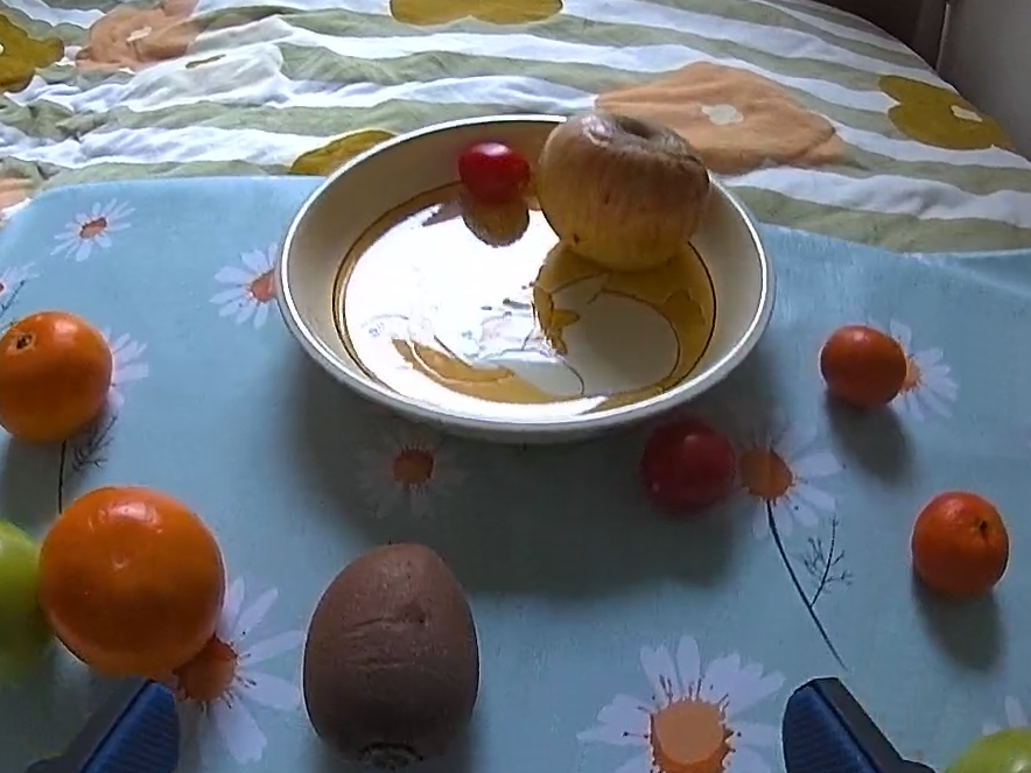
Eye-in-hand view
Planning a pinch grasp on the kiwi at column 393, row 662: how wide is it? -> 4.7 centimeters
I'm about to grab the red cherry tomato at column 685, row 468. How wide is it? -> 3.2 centimeters
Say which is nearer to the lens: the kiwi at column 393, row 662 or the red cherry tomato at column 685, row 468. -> The kiwi
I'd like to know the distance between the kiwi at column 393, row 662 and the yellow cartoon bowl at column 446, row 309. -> 16.1 centimeters
